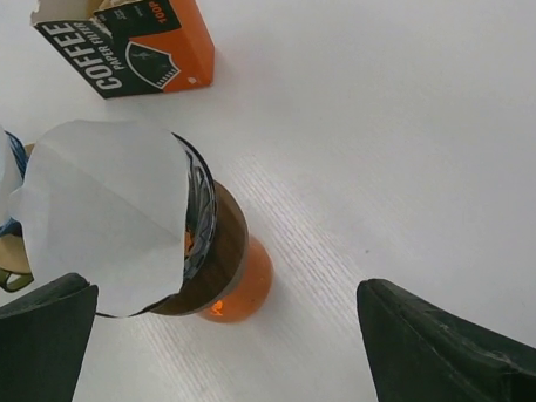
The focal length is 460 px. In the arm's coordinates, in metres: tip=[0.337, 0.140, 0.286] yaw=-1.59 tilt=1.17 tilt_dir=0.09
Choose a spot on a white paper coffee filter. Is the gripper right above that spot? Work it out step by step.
White paper coffee filter: at (99, 205)
Where the gripper would land: (304, 335)
Gap right in the picture ≈ -0.081 m
Gap up in the picture ≈ 0.051 m
Picture right, in the arm's axes = (cos(yaw), sin(yaw)) = (cos(-1.59), sin(-1.59)) = (-0.019, -1.000)
Picture up, in the arm's axes = (-sin(yaw), cos(yaw)) = (1.000, -0.019)
Move = gap right × picture right + gap up × picture up = -0.081 × (-0.019, -1.000) + 0.051 × (1.000, -0.019) = (0.053, 0.080) m
Target = tip + move = (0.337, 0.140) + (0.053, 0.080) = (0.390, 0.220) m
Distance to move = √(0.053² + 0.080²) = 0.096 m
Lined up (within 0.02 m)? 0.096 ≥ 0.02, so no
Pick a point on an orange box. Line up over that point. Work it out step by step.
Orange box: at (122, 18)
Where the gripper would land: (304, 335)
Gap right in the picture ≈ -0.142 m
Gap up in the picture ≈ 0.270 m
Picture right, in the arm's axes = (cos(yaw), sin(yaw)) = (cos(-1.59), sin(-1.59)) = (-0.019, -1.000)
Picture up, in the arm's axes = (-sin(yaw), cos(yaw)) = (1.000, -0.019)
Move = gap right × picture right + gap up × picture up = -0.142 × (-0.019, -1.000) + 0.270 × (1.000, -0.019) = (0.273, 0.137) m
Target = tip + move = (0.337, 0.140) + (0.273, 0.137) = (0.610, 0.277) m
Distance to move = √(0.273² + 0.137²) = 0.305 m
Lined up to begin with (within 0.02 m)? 0.305 ≥ 0.02, so no
